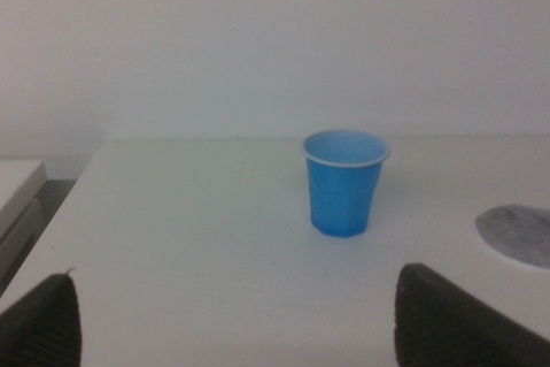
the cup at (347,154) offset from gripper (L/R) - Right: 10.6 cm
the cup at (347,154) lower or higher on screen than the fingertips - Higher
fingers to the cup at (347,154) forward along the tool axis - 32.2 cm
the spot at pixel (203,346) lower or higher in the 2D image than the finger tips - Lower
